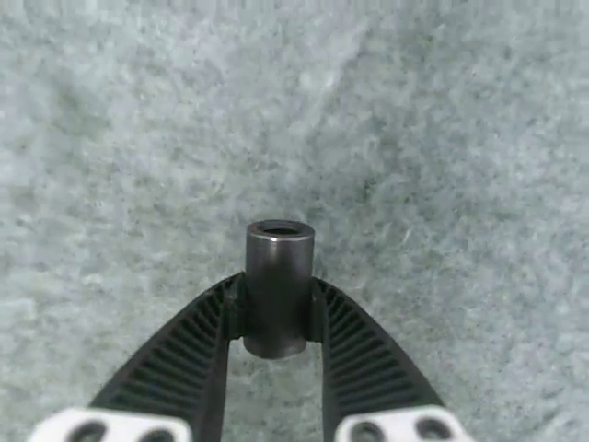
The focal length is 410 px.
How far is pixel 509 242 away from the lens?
0.477ft

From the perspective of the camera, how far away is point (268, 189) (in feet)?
0.449

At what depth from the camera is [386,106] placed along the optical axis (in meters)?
0.139

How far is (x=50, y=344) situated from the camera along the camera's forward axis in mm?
133

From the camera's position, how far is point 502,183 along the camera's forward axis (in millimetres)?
144

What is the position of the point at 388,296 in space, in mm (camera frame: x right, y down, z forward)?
(29, 26, 142)

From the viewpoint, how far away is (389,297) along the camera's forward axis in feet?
0.467

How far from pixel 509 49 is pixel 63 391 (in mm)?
186

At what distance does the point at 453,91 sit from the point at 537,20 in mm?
38

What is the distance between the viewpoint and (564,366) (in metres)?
0.150

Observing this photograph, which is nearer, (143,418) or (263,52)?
(143,418)

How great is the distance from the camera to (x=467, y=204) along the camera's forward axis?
14.3 cm

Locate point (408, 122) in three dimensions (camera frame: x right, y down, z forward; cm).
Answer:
(3.5, -3.3, 13.9)

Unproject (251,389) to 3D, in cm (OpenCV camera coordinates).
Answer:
(-1.7, 5.7, 14.0)

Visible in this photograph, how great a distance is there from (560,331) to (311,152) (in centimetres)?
11.0

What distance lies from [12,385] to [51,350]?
17 mm

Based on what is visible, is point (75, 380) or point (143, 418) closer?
point (143, 418)

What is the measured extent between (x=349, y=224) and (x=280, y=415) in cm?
6.9

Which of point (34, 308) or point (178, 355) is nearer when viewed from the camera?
point (178, 355)

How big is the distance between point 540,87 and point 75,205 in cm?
15.9

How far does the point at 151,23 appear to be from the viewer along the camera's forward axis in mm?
131
